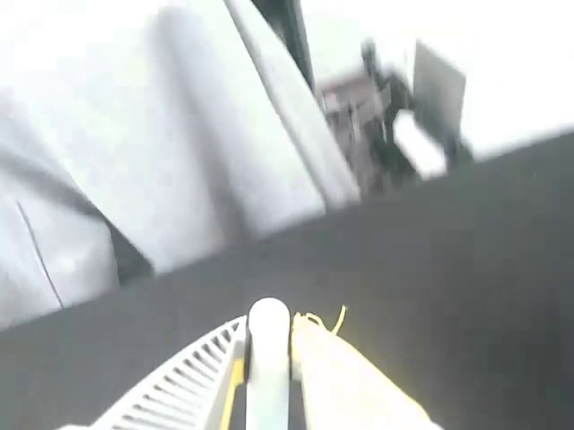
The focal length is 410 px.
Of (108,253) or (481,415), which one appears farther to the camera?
(108,253)

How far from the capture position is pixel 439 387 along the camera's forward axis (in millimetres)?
328

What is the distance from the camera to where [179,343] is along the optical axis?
392mm

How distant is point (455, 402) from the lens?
32.0cm

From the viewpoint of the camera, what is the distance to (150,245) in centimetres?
47.6

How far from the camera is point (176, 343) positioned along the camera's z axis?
0.393 m

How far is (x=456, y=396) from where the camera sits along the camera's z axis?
322mm

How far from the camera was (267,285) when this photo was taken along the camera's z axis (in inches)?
16.15

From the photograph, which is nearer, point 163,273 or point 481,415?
point 481,415

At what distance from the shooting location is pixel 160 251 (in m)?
0.473

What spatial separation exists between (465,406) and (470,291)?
9.7cm

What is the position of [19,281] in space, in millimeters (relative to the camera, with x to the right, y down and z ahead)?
(-293, 82, 465)

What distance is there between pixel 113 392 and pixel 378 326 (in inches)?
9.86

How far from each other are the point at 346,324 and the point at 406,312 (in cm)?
5.5

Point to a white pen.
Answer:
(268, 380)

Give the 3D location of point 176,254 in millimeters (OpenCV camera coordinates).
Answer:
(-117, 52, 474)

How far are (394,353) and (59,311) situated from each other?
344 millimetres
